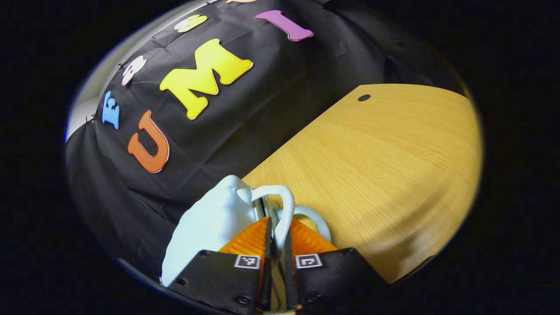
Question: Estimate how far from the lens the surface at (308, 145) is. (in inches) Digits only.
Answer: 18.6

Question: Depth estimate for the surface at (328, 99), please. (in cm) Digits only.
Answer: 54.0

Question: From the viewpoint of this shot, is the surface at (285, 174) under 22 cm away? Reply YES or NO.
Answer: NO

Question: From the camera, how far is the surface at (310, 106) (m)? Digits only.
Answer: 0.538

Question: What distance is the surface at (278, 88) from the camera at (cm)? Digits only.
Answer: 48.3

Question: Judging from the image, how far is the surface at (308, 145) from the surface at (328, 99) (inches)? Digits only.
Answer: 10.9

